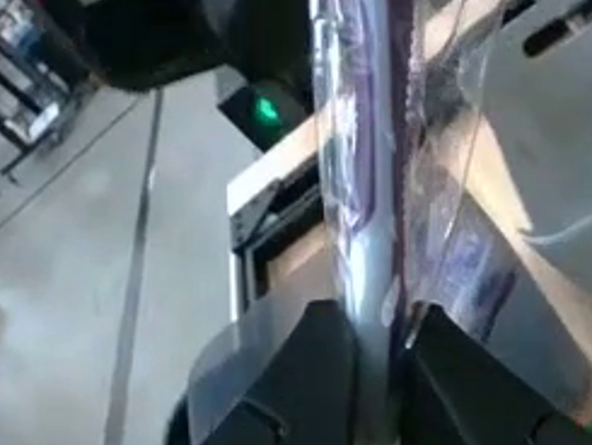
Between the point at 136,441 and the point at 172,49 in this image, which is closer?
the point at 172,49

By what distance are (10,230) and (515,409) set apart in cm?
529.8

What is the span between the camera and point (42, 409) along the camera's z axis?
118.87 inches

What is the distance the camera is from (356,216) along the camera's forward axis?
0.322 feet

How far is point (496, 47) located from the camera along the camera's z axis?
0.49 metres

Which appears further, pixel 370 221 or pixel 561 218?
pixel 561 218

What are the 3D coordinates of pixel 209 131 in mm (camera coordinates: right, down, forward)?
(-415, -435, 3766)

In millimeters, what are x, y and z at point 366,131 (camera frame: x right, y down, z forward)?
(9, -11, 96)

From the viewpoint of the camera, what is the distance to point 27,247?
180.30 inches

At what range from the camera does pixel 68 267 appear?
3.88m

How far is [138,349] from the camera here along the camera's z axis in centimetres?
276.2

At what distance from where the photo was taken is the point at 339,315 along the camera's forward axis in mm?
103

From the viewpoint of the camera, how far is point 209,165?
11.401 ft

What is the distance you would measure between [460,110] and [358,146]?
0.02m

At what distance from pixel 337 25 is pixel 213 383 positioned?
0.43 m

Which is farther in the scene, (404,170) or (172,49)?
(172,49)

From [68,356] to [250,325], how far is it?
9.135 feet

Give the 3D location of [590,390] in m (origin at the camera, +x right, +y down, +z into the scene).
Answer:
(0.141, 0.080, 0.372)

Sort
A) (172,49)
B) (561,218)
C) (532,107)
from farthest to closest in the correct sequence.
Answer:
(532,107) > (561,218) > (172,49)

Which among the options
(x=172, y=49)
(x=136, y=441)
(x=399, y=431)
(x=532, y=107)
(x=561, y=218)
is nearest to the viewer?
(x=399, y=431)

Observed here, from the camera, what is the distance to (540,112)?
0.50 meters

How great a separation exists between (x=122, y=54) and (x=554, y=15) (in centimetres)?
36.3

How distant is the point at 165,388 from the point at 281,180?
1868 millimetres
